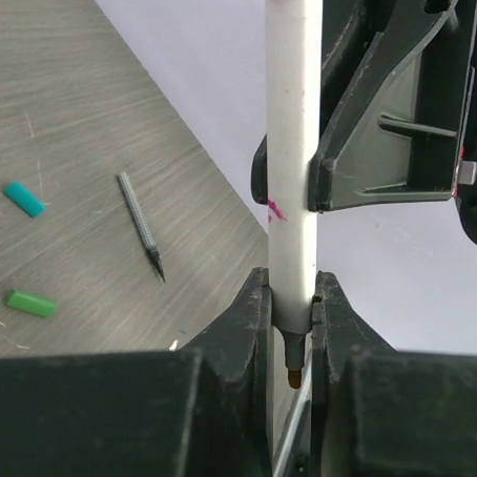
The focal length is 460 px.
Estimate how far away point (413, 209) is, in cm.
63.4
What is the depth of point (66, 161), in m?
0.415
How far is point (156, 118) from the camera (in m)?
0.569
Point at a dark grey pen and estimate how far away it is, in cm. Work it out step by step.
Position in the image: (129, 193)
Edge pixels: (120, 172), (164, 280)
Size in the image = sqrt((164 - 120)**2 + (280 - 172)**2) = 117 px
Physical size ~ 11.9 cm
Depth = focal length * physical size / size in the image = 460 * 11.9 / 117 = 46.8 cm
